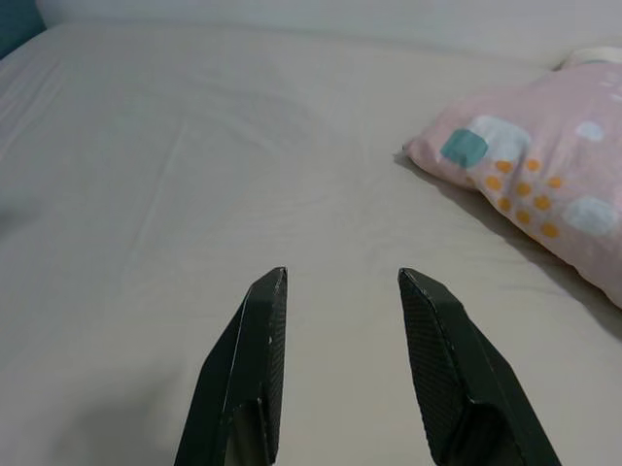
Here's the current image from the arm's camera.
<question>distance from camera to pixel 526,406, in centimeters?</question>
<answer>6.5 cm.</answer>
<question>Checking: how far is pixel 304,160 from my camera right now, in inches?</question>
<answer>21.9 in.</answer>
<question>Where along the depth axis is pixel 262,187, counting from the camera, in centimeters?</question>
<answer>52.1 cm.</answer>
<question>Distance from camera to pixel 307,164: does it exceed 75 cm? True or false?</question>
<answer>False.</answer>
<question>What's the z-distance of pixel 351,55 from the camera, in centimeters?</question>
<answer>80.5 cm.</answer>
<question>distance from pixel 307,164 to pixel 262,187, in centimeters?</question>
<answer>7.5 cm.</answer>
